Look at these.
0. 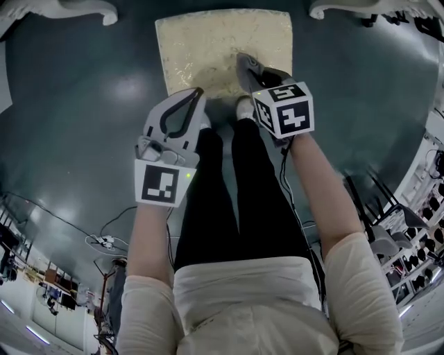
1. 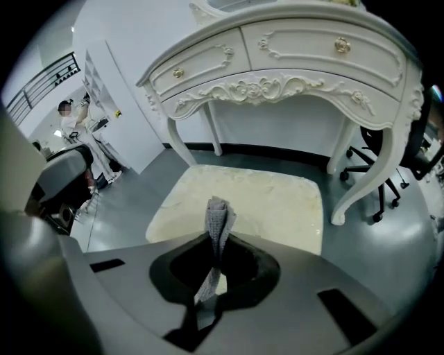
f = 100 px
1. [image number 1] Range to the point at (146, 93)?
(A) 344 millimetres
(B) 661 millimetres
A
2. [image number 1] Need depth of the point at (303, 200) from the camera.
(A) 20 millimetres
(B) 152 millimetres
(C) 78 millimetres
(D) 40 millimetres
B
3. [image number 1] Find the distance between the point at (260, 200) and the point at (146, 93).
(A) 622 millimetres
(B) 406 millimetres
A
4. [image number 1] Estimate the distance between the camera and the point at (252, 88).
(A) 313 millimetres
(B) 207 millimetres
B
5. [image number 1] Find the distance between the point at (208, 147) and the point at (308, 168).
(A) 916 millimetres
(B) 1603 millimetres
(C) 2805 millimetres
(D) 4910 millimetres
A
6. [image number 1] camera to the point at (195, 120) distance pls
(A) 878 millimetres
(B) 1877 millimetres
A
